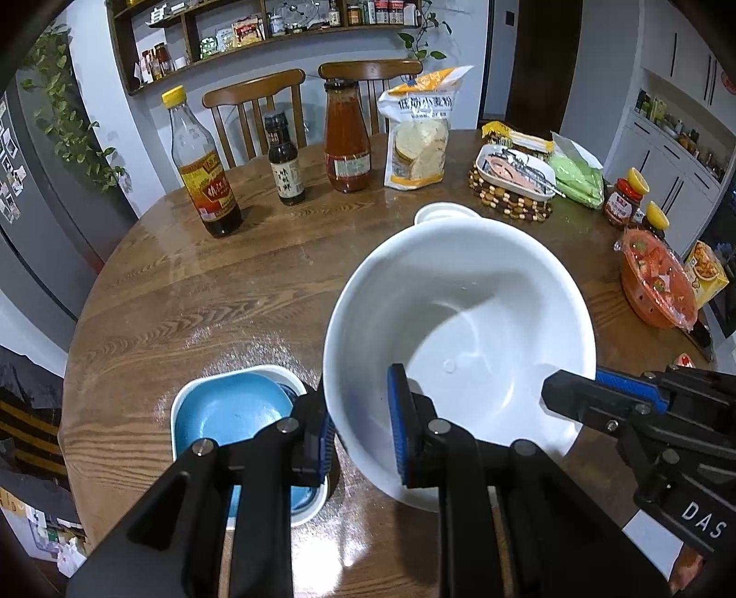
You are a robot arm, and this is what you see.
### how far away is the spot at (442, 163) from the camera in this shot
around 16.6 inches

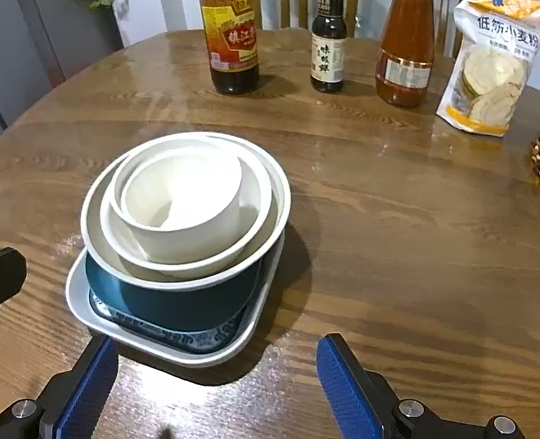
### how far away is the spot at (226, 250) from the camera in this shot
around 7.8 inches

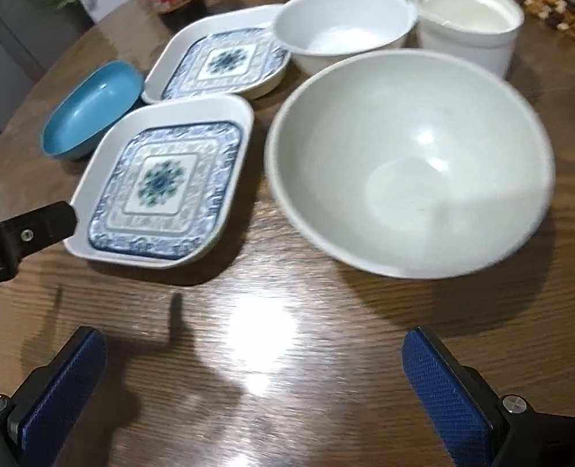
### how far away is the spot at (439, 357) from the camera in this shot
around 3.5 inches

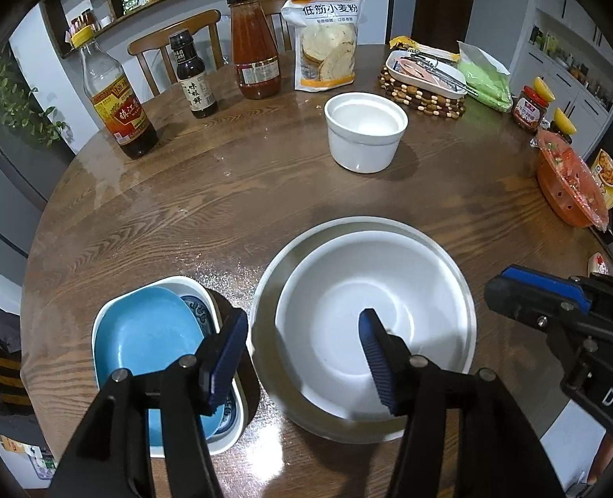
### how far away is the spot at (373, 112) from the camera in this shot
around 9.4 inches

